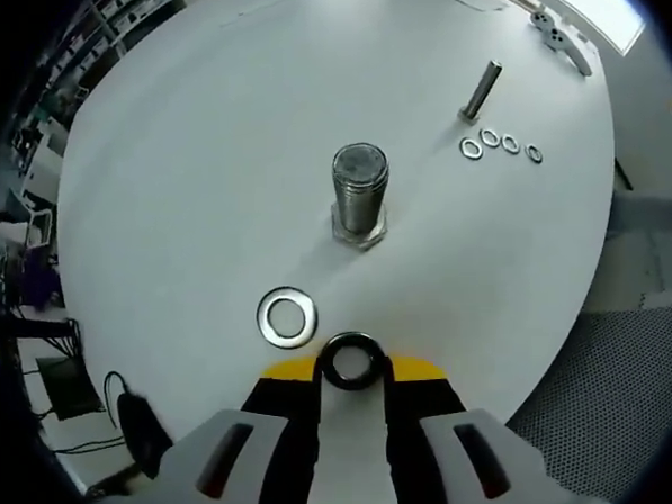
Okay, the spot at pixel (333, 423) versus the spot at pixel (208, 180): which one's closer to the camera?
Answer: The spot at pixel (333, 423).
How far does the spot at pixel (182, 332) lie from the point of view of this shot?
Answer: Approximately 134 millimeters.
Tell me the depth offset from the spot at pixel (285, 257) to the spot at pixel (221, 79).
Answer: Approximately 40 millimeters.
